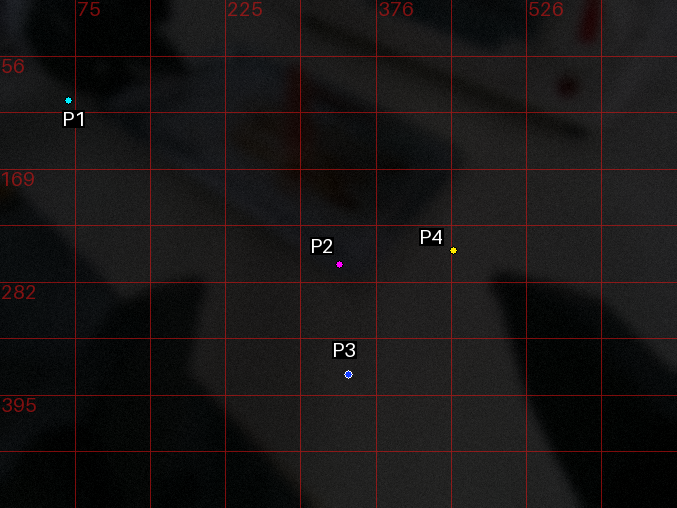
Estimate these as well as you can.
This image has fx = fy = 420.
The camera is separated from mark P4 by 0.253 m.
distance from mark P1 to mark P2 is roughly 0.305 m
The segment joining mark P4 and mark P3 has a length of 0.099 m.
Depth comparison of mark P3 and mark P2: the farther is mark P2.
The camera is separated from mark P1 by 0.369 m.
